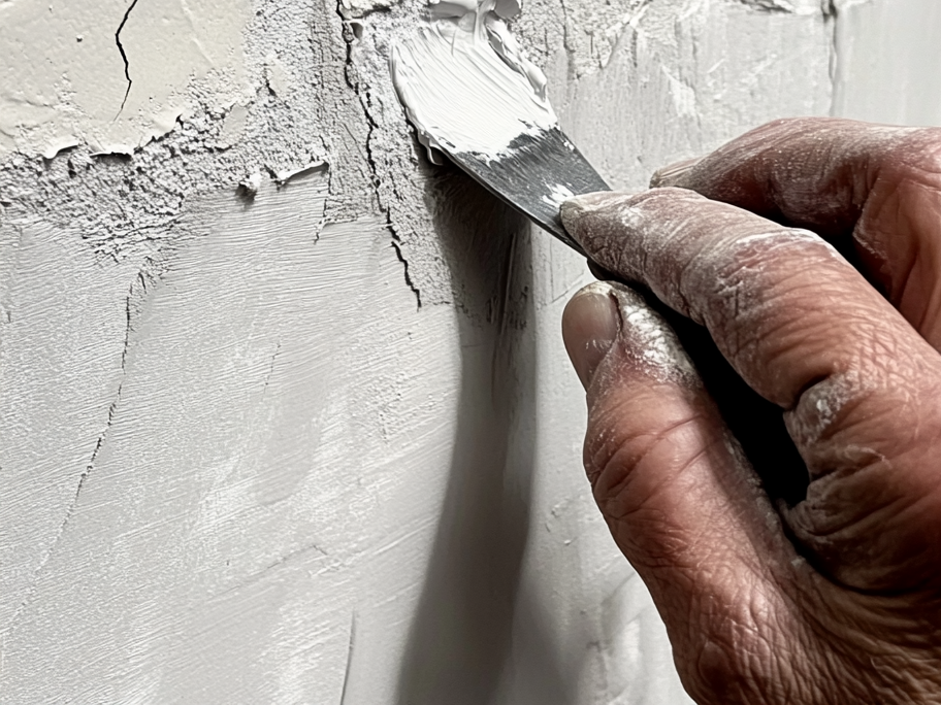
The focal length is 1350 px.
Query: camera to the metal blade of putty knife distance pls
Report lengths in mm. Tell me briefly.
Result: The metal blade of putty knife sits about 333 millimetres away.
Query: Tell me how far into the scene the spackle smear sits, measured from the camera. Report lengths in mm. Tell me briefly.
Result: Maybe 333 millimetres.
Query: In three-dimensional space, how far apart are the metal blade of putty knife at [536, 176] and the spackle smear at [471, 73]? Report lengths in mm. Tell me briefly.
Result: It comes to 30 millimetres.
